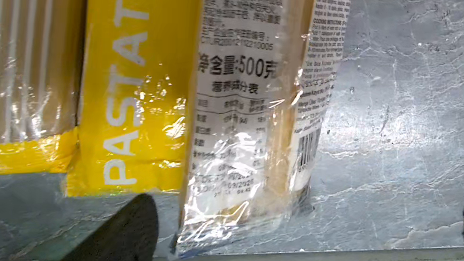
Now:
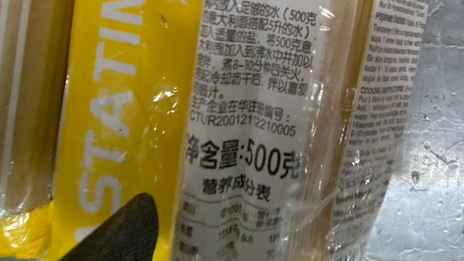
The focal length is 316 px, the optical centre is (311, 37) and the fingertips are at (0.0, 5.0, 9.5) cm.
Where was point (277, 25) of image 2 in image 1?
out of view
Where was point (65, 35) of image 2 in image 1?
out of view
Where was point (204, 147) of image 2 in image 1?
[213, 60]
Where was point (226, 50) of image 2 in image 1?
out of view
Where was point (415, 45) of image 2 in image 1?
out of view
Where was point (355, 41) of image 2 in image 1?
out of view
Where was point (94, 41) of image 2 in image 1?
out of view
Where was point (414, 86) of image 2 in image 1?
[348, 23]
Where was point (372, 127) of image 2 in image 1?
[321, 46]
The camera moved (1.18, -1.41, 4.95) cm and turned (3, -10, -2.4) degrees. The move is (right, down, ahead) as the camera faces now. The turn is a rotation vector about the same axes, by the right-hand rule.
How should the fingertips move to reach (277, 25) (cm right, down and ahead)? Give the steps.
Same point in image 1: out of view, so can't triangulate
Estimated depth ≈ 8.9 cm
Right of the camera = (x - centre x) · depth / focal length = (277 - 311) · 8.9 / 316 = -1.0 cm
Down from the camera = (y - centre y) · depth / focal length = (25 - 37) · 8.9 / 316 = -0.3 cm
From the fingertips = (right, down, depth) - fingertips = (-1.0, -0.3, 8.9) - (0.0, 5.0, 9.5) = (-1.0, -5.3, -0.6) cm
If I closed now, would that point be between the fingertips? no
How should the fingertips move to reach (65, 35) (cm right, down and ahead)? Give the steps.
Same point in image 1: out of view, so can't triangulate
Estimated depth ≈ 11.9 cm
Right of the camera = (x - centre x) · depth / focal length = (65 - 311) · 11.9 / 316 = -9.3 cm
Down from the camera = (y - centre y) · depth / focal length = (35 - 37) · 11.9 / 316 = -0.1 cm
From the fingertips = (right, down, depth) - fingertips = (-9.3, -0.1, 11.9) - (0.0, 5.0, 9.5) = (-9.3, -5.1, 2.4) cm
If I closed now, would that point be between the fingertips? no
